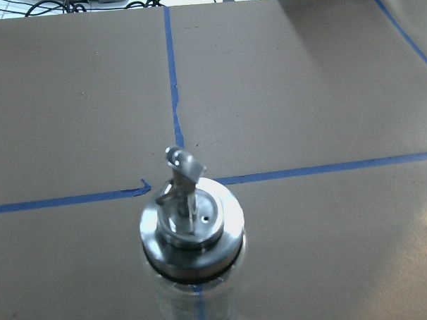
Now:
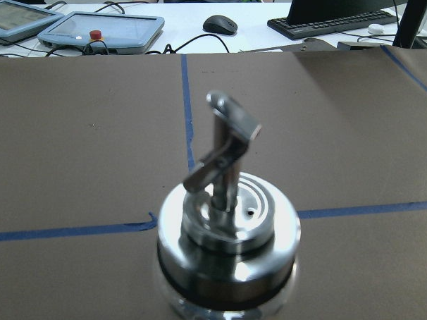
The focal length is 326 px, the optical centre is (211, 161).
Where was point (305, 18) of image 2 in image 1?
out of view
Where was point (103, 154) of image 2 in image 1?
[96, 123]
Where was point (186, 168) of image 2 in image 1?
[173, 134]
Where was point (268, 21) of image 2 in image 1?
out of view
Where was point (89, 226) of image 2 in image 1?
[90, 194]
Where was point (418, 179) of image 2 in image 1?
[384, 136]
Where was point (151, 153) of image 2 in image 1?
[139, 120]
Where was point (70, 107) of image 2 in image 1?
[59, 75]
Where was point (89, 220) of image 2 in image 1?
[89, 189]
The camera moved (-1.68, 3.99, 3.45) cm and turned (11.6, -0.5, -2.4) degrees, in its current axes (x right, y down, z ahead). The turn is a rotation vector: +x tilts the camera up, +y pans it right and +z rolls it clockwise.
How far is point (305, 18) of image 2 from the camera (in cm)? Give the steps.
Same point in image 1: out of view, so can't triangulate
Depth by eye ≈ 65.7 cm
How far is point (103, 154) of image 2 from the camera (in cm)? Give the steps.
Same point in image 1: (96, 123)
Lens distortion: small
With the camera's turn undone = (96, 123) rotated by (-11.6, 0.5, 2.4) degrees = (100, 185)
Parallax in y = 185 − 154 = 31 px
Pixels from centre = 185 − 161 = 24 px
Depth = (focal length × move down − pixels from centre × move ahead) / parallax = (326 × 3.99 − 24 × 3.45) / 31 = (1300.74 − 82.8) / 31 = 1217.94 / 31 = 39.3 cm
